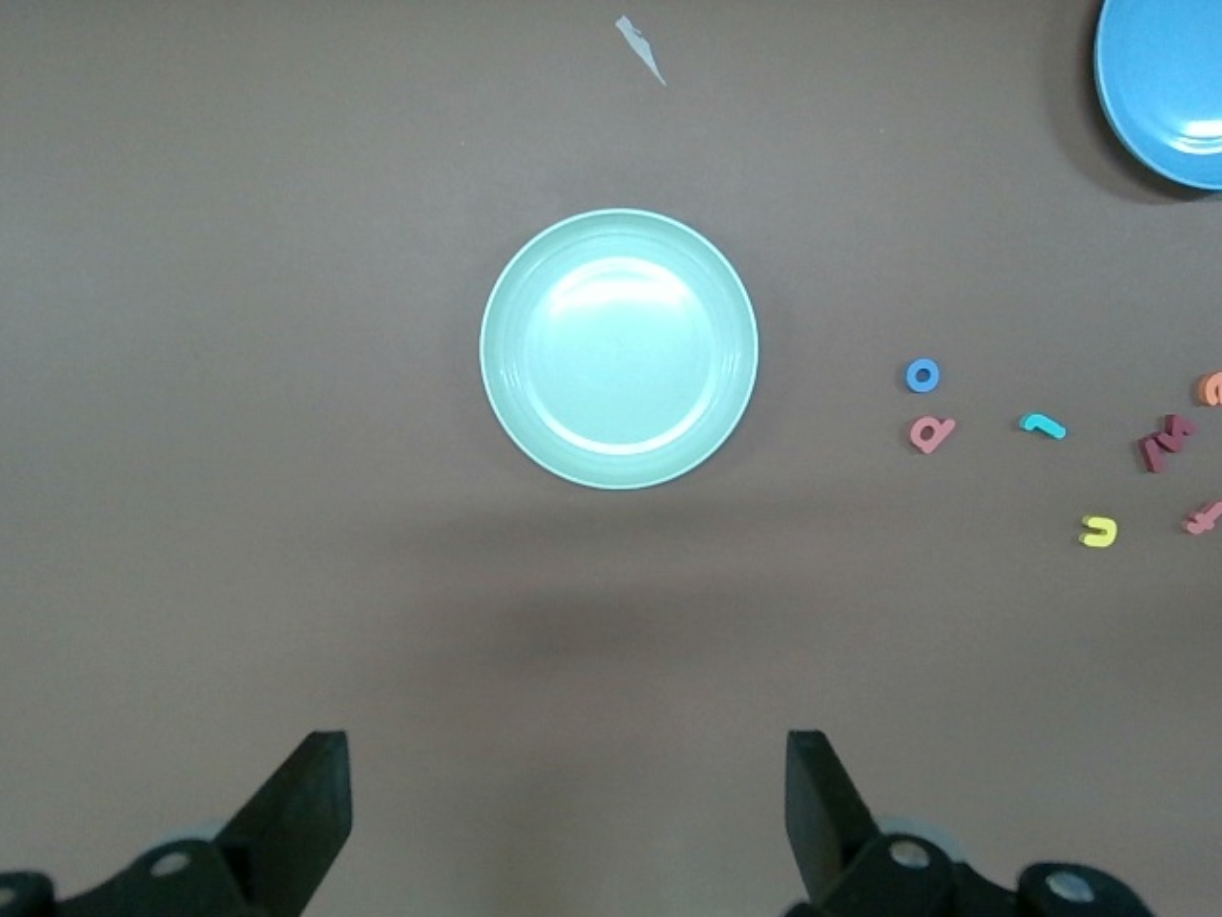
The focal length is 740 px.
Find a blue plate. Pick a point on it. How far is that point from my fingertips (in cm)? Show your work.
Where the fingertips would meet: pixel (570, 746), depth ≈ 16.4 cm
Blue plate: pixel (617, 339), depth ≈ 54.5 cm
Ahead = object depth - fingertip depth = 54.5 - 16.4 = 38.1 cm
Right of the fingertips ≈ 1.1 cm
Down from the fingertips ≈ -15.6 cm
Total distance = sqrt(ahead^2 + right^2 + down^2) = sqrt(38.1^2 + 1.1^2 + (-15.6)^2) = 41.2 cm
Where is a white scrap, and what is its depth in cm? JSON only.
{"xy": [634, 37], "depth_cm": 52.0}
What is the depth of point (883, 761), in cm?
60.4
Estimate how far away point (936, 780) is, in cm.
60.8
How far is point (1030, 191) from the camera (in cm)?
53.9
